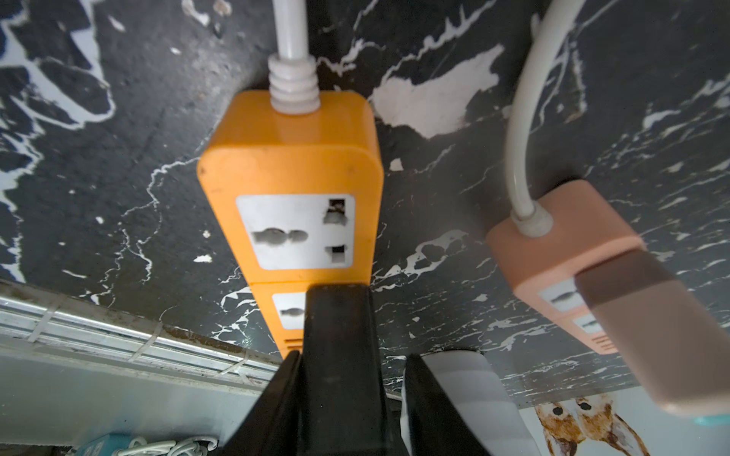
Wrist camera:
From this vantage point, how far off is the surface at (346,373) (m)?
0.082 meters
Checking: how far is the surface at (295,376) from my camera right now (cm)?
8.2 centimeters
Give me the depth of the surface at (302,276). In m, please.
0.097 meters
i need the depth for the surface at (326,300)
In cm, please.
9.7 centimeters
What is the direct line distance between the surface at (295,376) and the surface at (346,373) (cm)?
1.6 centimeters
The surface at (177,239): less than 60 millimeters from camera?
Nope
